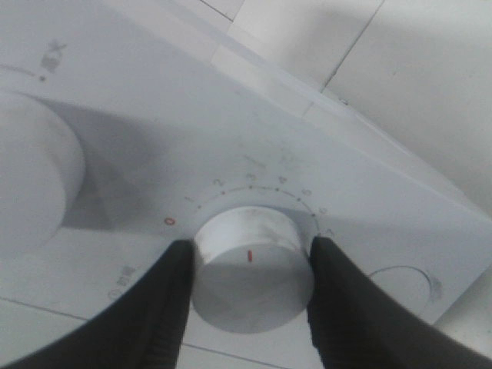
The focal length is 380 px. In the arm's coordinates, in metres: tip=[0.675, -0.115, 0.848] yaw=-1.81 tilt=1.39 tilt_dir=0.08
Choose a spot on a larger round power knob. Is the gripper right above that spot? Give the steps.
Larger round power knob: pixel (41, 157)
Going straight down, the gripper lands at: (246, 269)
Error right in the picture ≈ 0.018 m (measured in the arm's xy plane; from this camera angle, the point appears left of the landing spot)
Error up in the picture ≈ -0.003 m
Picture right, in the arm's axes = (cos(yaw), sin(yaw)) = (cos(-1.81), sin(-1.81)) = (-0.237, -0.972)
Picture up, in the arm's axes = (-sin(yaw), cos(yaw)) = (0.972, -0.237)
Move = error right × picture right + error up × picture up = 0.018 × (-0.237, -0.972) + (-0.003) × (0.972, -0.237) = (-0.007, -0.017) m
New position = tip + move = (0.675, -0.115) + (-0.007, -0.017) = (0.668, -0.132) m
Distance to move = √((-0.007)² + (-0.017)²) = 0.018 m
Lined up (within 0.02 m)? 0.018 < 0.02, so yes
